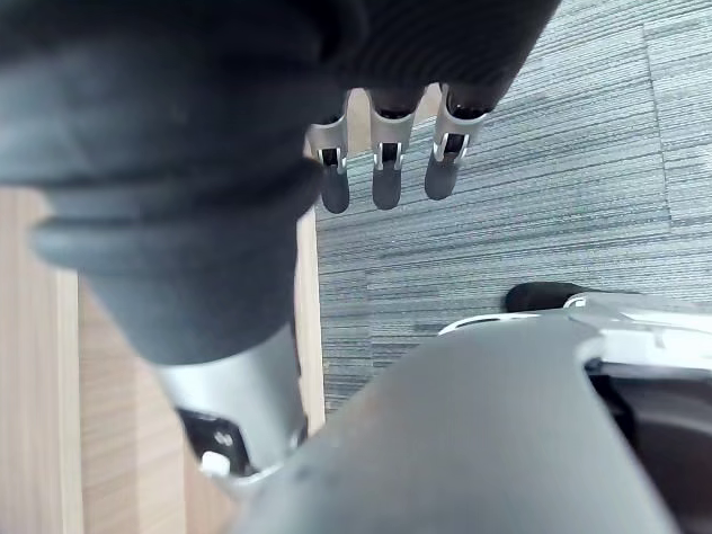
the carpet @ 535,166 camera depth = 58.5 centimetres.
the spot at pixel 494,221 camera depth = 60.9 centimetres.
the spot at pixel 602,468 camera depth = 8.1 centimetres.
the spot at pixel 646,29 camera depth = 52.7 centimetres.
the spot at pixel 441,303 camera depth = 63.9 centimetres.
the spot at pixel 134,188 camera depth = 5.0 centimetres.
